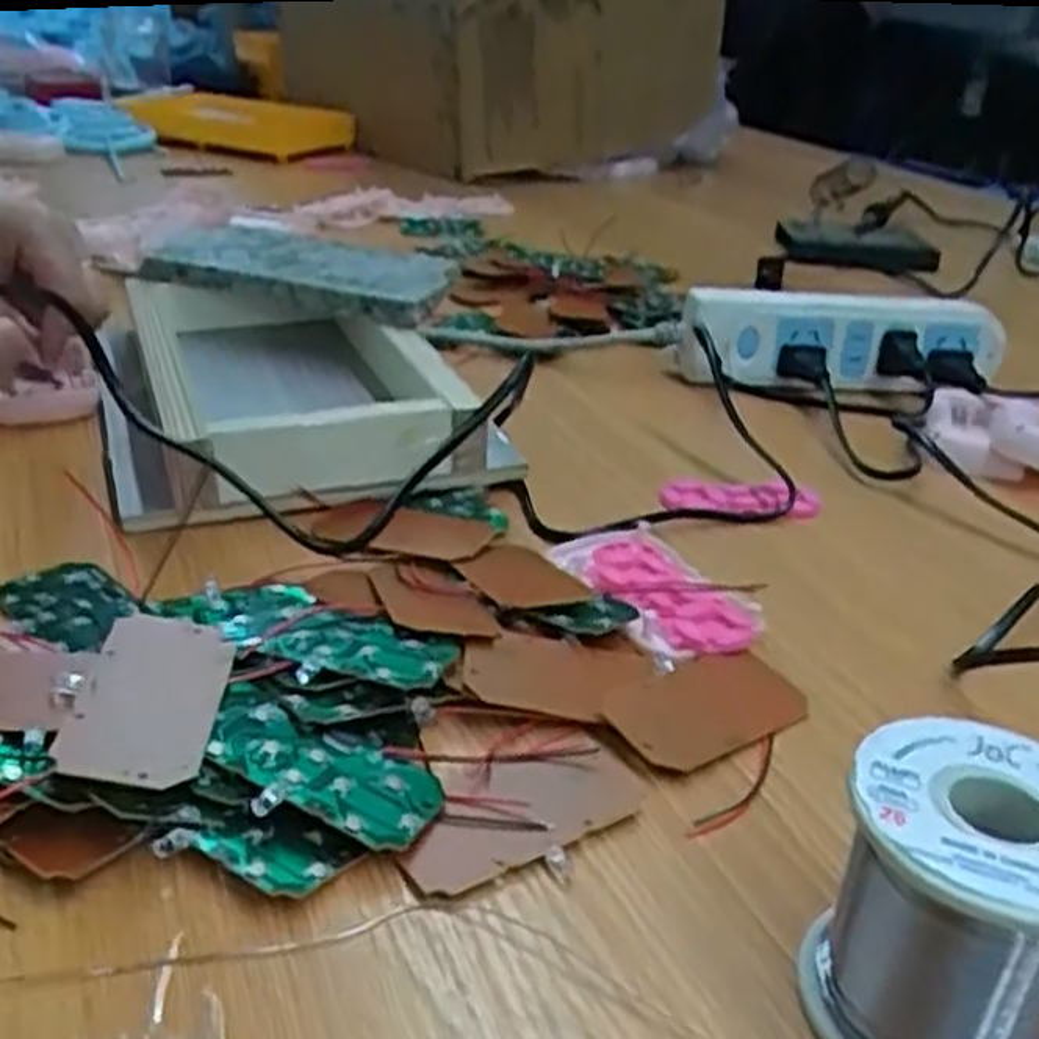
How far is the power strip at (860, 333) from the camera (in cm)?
64.6
